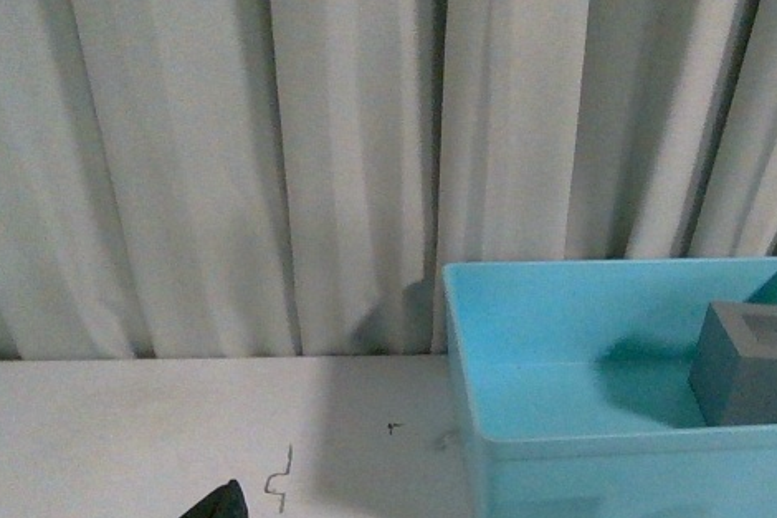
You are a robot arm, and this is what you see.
Looking down the gripper's axis, the fingertips are behind the square-recess cube seen at (769, 359) by 32.5 centimetres.
In the photo, the square-recess cube seen at (769, 359) is found to the right of the gripper.
